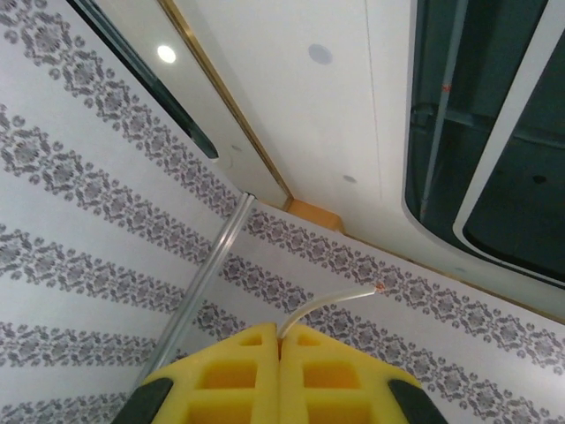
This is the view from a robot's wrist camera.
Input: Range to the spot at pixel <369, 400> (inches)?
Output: 2.3 inches.
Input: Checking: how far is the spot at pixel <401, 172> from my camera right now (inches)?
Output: 104.2 inches.
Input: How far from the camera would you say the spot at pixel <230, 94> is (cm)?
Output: 282.9 centimeters.
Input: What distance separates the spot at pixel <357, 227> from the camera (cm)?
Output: 430.0 centimeters.
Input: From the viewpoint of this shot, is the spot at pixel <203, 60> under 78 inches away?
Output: No.
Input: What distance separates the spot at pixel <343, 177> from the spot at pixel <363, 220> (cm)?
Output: 94.2 centimeters.
